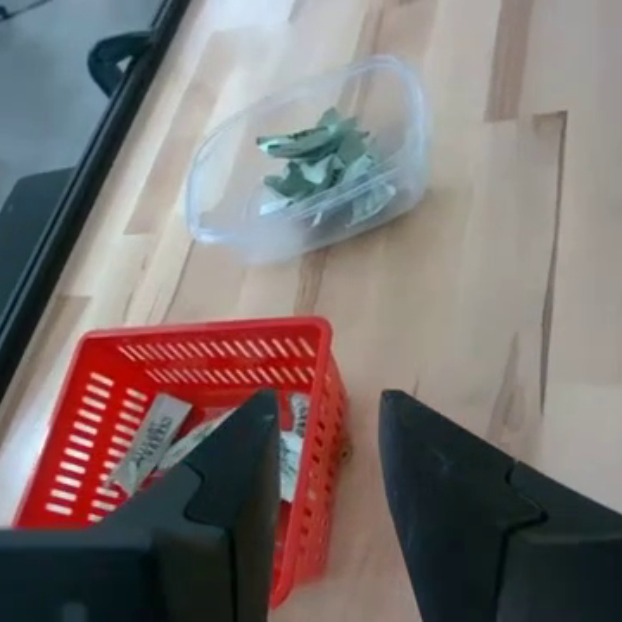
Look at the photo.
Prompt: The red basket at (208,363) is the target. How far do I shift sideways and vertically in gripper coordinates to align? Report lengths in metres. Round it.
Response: 0.05 to the left, then 0.07 down

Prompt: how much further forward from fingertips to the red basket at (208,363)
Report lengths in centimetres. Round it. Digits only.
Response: 17

